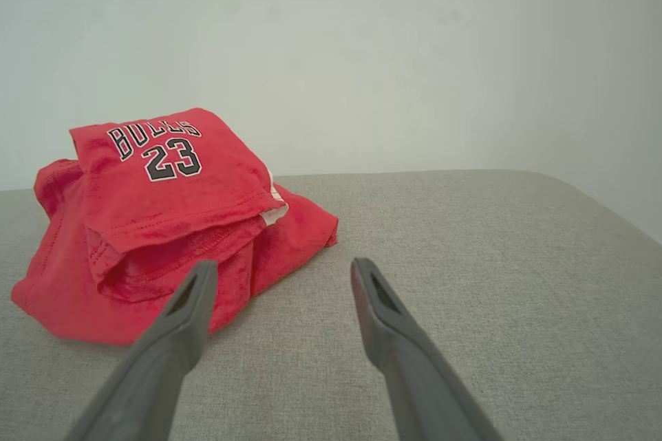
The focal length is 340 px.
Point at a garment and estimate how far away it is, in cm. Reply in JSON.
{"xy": [165, 201], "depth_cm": 21.6}
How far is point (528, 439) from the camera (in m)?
0.179
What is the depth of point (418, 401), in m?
0.067
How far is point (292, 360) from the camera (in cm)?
22.6
